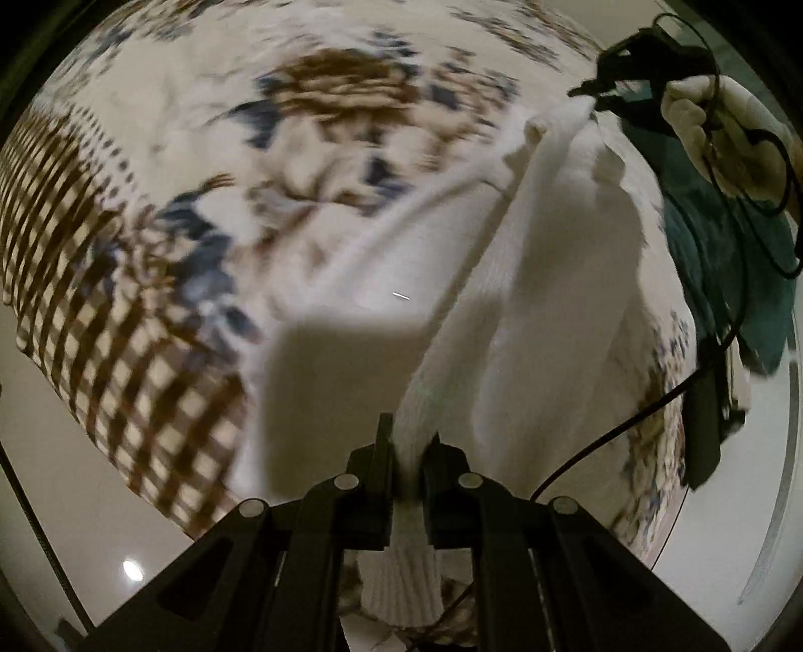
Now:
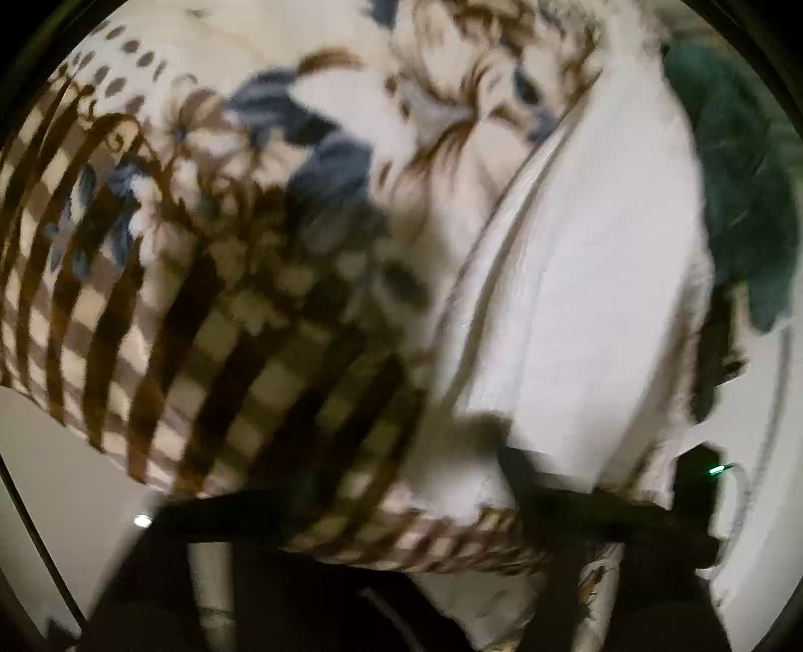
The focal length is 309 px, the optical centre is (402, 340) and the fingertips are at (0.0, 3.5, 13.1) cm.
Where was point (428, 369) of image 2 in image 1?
[259, 385]
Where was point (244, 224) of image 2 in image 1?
[158, 281]
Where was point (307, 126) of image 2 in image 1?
[199, 226]
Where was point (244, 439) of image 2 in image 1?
[143, 406]
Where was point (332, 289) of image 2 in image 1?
[195, 320]
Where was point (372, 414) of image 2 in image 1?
[219, 411]
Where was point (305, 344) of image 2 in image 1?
[175, 349]
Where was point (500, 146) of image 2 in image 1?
[331, 224]
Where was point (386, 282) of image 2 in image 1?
[228, 320]
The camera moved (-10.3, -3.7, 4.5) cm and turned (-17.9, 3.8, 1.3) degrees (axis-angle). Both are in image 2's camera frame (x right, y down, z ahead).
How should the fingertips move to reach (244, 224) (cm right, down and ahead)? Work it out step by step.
In image 1: (158, 281)
Lens distortion: too large to triangulate
Depth by eye ≈ 11.3 cm
Right of the camera ≈ -6.8 cm
Down from the camera ≈ -5.0 cm
From the fingertips = (right, down, depth) − fingertips = (-6.8, -5.0, 11.3) − (0.0, 3.5, 13.1) = (-6.8, -8.5, -1.8) cm
Between the fingers? no
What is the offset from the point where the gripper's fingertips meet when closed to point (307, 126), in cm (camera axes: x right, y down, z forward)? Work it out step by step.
In image 1: (199, 226)
Lens distortion: too large to triangulate
Depth by eye ≈ 11.5 cm
Right of the camera ≈ -4.5 cm
Down from the camera ≈ -10.2 cm
From the fingertips = (right, down, depth) − fingertips = (-4.5, -10.2, 11.5) − (0.0, 3.5, 13.1) = (-4.5, -13.7, -1.6) cm
Between the fingers? no
